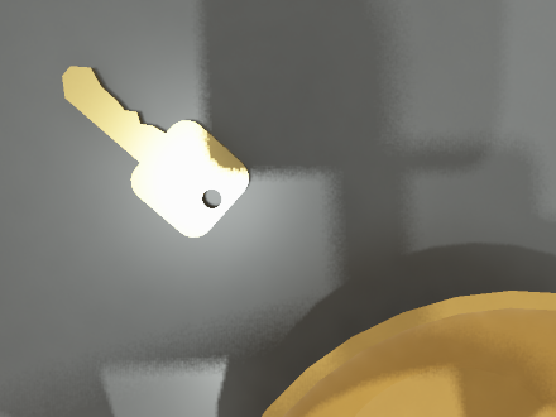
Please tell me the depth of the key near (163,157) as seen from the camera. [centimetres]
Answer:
~11.9 cm
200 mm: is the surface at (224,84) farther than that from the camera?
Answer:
no
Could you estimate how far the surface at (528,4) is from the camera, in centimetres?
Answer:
~12.0 cm
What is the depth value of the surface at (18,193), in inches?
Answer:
~4.9 in
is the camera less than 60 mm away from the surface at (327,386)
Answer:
no
